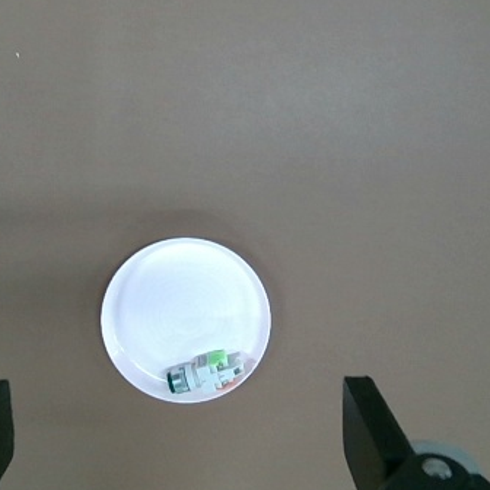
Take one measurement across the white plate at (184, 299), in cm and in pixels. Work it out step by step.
Actual size ≈ 18.6 cm
Edges: (101, 320), (270, 320)
Size in pixels = 270 − 101 = 169 px
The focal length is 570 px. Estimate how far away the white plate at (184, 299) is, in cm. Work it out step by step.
Depth = focal length × actual size / size in pixels = 570 × 18.6 / 169 = 62.7 cm
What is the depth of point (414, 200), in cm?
62.1
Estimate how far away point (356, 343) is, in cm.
63.3
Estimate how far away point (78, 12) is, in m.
0.603
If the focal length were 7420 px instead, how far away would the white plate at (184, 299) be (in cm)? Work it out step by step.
Depth = focal length × actual size / size in pixels = 7420 × 18.6 / 169 = 816.6 cm
